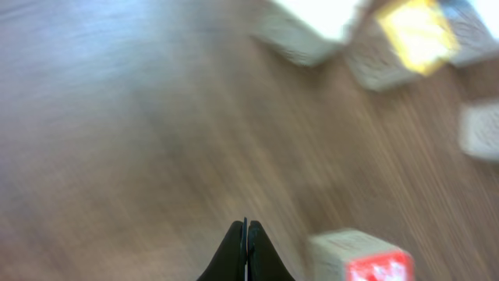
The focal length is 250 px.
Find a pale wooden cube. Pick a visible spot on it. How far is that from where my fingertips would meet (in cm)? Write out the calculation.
Where the fingertips would meet: at (246, 232), depth ~ 9.5 cm
Pale wooden cube: at (480, 113), depth ~ 15.0 cm
Forward = object depth - fingertip depth = 15.0 - 9.5 = 5.5 cm
Right of the fingertips ~ 14.0 cm
Down from the fingertips ~ -5.1 cm
Distance = sqrt(forward**2 + right**2 + down**2) = sqrt(5.5**2 + 14.0**2 + (-5.1)**2) = 15.9 cm
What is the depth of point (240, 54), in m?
0.12
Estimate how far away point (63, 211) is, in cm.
10.0
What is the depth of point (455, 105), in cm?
16.2
